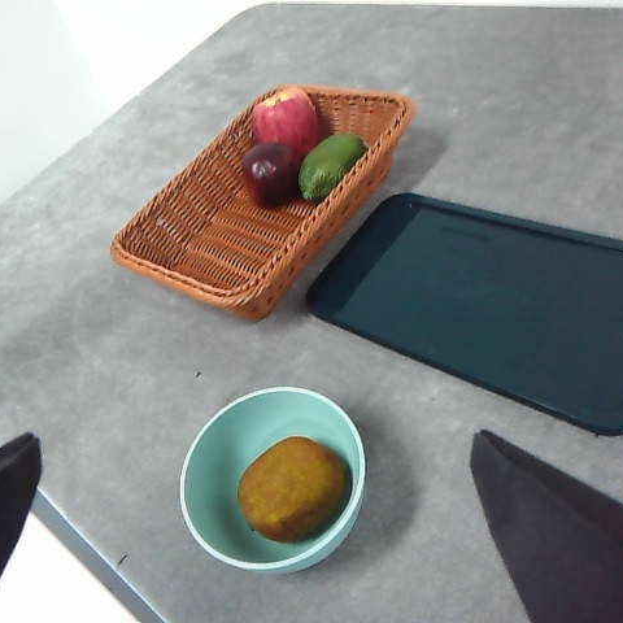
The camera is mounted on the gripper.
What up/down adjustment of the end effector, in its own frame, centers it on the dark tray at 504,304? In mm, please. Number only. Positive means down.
88
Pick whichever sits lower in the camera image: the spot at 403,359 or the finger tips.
the finger tips
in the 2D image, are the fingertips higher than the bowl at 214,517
yes
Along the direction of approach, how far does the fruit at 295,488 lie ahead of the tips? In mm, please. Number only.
194
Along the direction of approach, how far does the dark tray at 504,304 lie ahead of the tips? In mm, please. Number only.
318
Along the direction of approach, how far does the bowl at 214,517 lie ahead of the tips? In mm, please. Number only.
200
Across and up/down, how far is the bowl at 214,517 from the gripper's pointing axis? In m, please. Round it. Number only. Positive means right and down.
(-0.03, 0.19)
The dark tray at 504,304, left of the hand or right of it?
right
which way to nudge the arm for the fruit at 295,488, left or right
right
